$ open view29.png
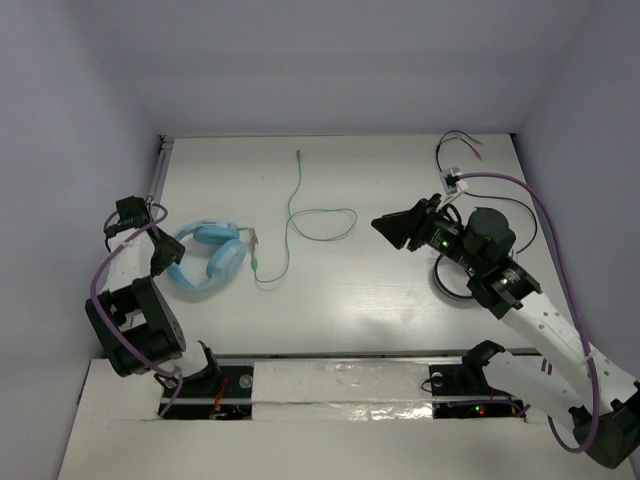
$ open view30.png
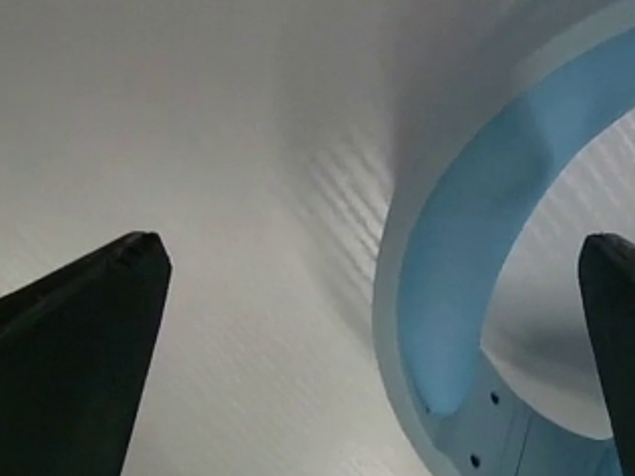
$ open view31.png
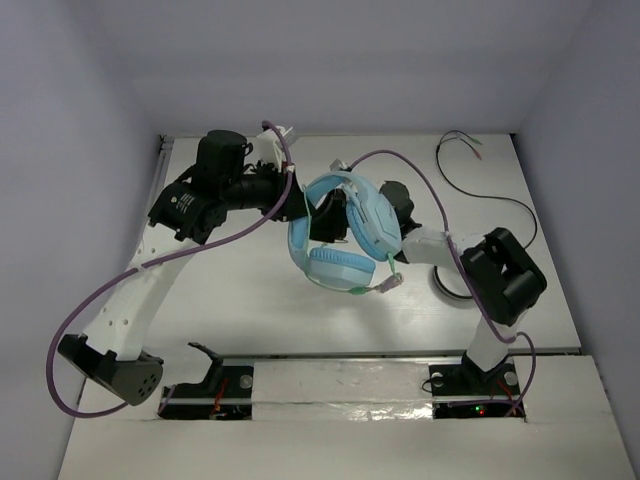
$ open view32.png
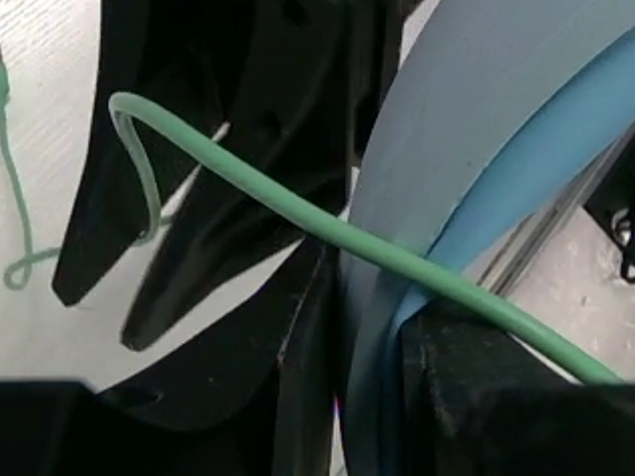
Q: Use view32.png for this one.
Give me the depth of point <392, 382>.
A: 11.1 centimeters
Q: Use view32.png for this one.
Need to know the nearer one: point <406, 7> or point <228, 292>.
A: Point <406, 7>
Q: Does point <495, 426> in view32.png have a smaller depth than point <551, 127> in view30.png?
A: Yes
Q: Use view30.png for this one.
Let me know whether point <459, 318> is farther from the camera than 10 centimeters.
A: Yes
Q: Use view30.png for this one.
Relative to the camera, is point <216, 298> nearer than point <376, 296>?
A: No
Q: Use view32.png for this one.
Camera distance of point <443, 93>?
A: 9.9 centimeters
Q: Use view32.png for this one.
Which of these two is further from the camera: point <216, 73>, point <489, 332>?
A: Point <216, 73>
